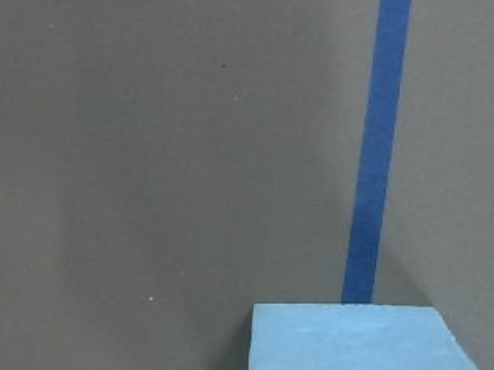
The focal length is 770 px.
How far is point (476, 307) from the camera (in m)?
0.254
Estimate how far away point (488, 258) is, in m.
0.253
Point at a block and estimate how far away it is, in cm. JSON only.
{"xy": [310, 345], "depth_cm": 21.1}
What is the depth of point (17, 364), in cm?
24.9
